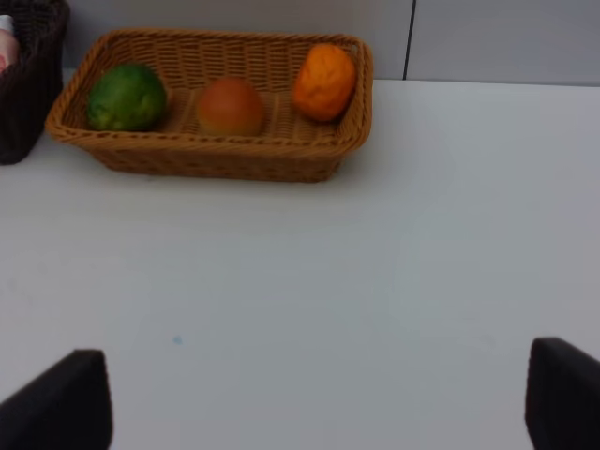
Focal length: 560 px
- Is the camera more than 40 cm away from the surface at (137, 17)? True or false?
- true
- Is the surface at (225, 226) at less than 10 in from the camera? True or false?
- false
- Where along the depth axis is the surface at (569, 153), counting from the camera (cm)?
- Looks like 58.4 cm.
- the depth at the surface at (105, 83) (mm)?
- Roughly 555 mm from the viewpoint.
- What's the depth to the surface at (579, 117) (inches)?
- Somewhere near 24.7 in.
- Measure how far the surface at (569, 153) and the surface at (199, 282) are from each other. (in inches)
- My estimate is 15.6 in.
